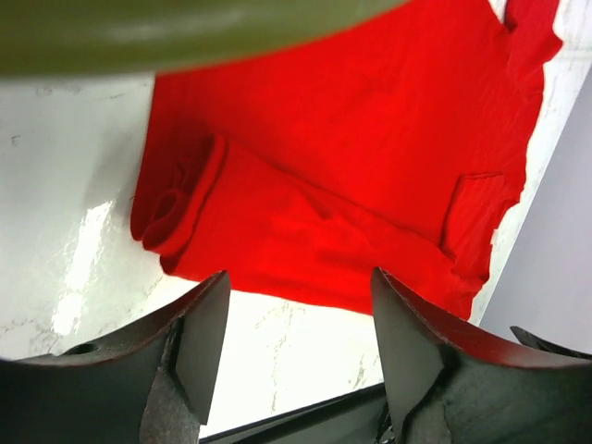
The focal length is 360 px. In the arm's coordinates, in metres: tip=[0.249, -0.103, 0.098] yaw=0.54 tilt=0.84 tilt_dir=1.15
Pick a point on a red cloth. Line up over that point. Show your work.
Red cloth: at (305, 166)
Going straight down, the gripper lands at: (220, 223)
Gap right in the picture ~ 0.086 m
Gap up in the picture ~ 0.008 m
Picture right, in the arm's axes = (cos(yaw), sin(yaw)) = (cos(0.54), sin(0.54)) = (0.858, 0.514)
Picture up, in the arm's axes = (-sin(yaw), cos(yaw)) = (-0.514, 0.858)
Move = gap right * picture right + gap up * picture up = 0.086 * (0.858, 0.514) + 0.008 * (-0.514, 0.858) = (0.070, 0.051) m
Target = tip + move = (0.249, -0.103) + (0.070, 0.051) = (0.319, -0.052) m
Length of the move = sqrt(0.070**2 + 0.051**2) = 0.087 m
Lined up before moving (within 0.02 m)? 0.087 >= 0.02, so no
